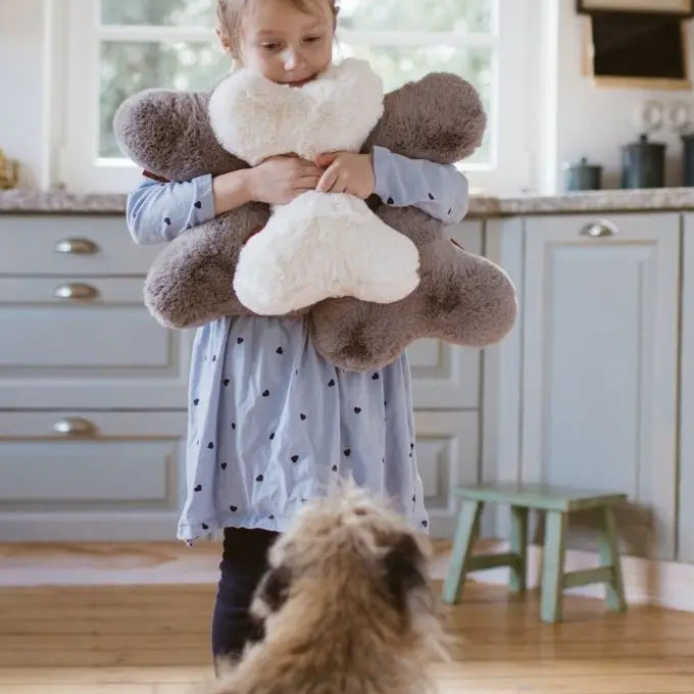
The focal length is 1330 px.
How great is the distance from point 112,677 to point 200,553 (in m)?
0.81

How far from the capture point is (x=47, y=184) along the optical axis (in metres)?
3.49

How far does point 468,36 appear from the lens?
360 centimetres

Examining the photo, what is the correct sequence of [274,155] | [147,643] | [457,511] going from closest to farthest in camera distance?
[274,155]
[147,643]
[457,511]

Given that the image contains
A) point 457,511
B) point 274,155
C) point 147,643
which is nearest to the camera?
point 274,155

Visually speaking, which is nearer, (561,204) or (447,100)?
(447,100)

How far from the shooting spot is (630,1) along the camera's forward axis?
3479mm

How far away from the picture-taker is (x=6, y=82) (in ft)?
11.4

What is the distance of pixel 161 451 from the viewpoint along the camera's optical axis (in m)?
3.06

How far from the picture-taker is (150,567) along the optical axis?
3129 mm

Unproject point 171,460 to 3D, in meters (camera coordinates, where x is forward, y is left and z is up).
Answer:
(3.06, 0.40, -0.26)

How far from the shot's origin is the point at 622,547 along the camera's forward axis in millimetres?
2967

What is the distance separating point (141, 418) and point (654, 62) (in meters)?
1.62

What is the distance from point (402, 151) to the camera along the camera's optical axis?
1.50 m

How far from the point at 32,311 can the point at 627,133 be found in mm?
1596

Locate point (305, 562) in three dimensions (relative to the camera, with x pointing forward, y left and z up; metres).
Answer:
(0.93, 0.03, -0.15)

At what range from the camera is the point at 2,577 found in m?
3.09

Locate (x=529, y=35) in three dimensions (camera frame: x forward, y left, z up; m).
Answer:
(3.61, -0.50, 0.85)

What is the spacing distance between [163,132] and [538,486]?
176 cm

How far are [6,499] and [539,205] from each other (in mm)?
1377

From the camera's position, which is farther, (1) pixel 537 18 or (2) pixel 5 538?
(1) pixel 537 18

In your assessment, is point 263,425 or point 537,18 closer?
point 263,425

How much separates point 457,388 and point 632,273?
482 mm
